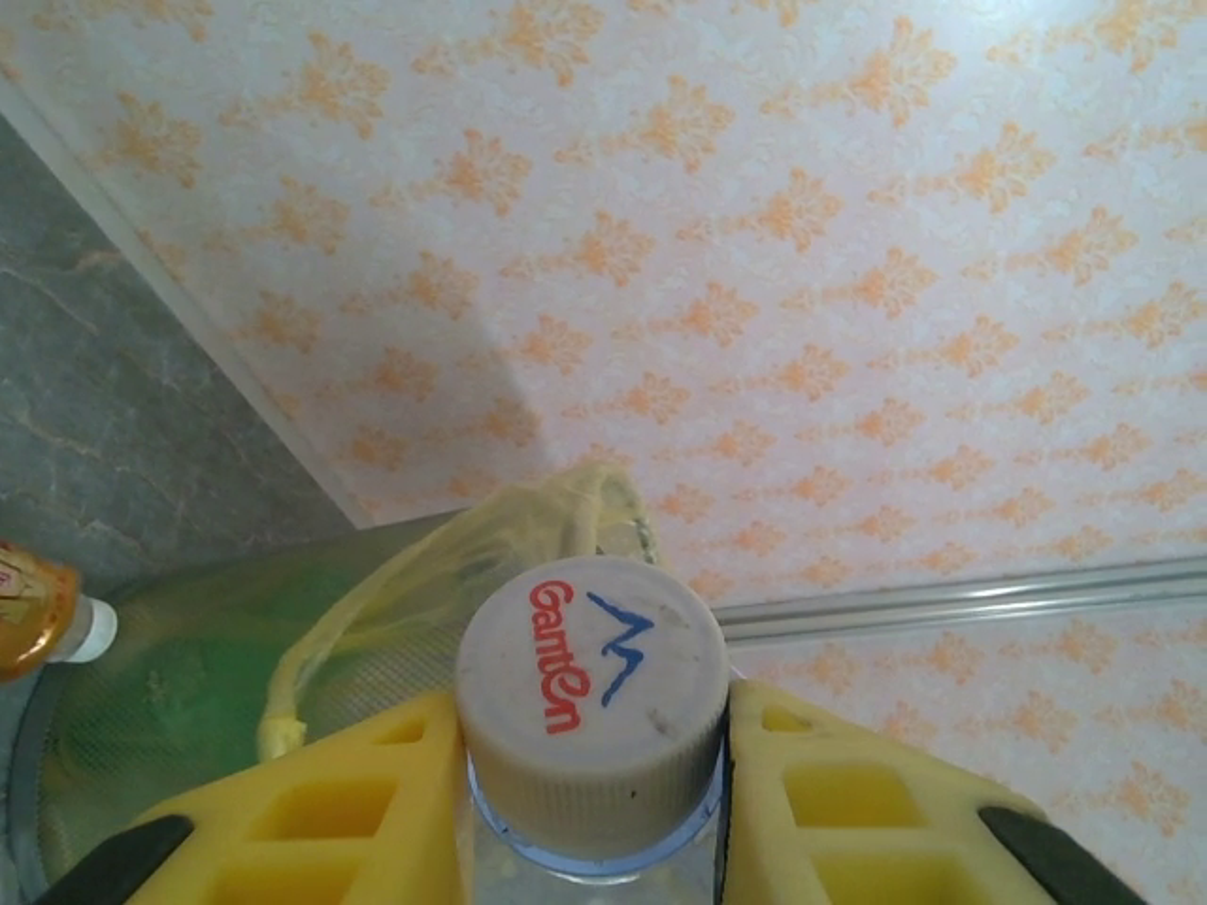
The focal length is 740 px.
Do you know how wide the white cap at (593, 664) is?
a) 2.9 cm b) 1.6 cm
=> a
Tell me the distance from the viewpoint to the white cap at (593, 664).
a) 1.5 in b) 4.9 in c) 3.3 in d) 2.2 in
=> c
